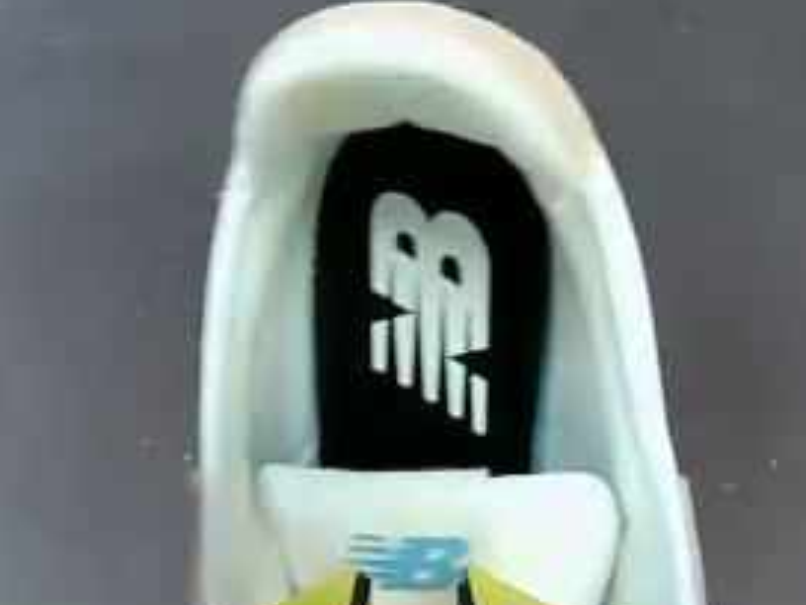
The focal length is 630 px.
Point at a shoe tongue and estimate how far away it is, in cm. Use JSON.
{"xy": [410, 526], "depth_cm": 11.3}
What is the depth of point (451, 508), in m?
0.113
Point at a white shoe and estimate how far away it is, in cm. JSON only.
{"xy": [431, 398], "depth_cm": 15.5}
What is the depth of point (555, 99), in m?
0.087
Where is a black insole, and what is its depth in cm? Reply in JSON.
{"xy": [431, 226], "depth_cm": 15.0}
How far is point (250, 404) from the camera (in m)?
0.125
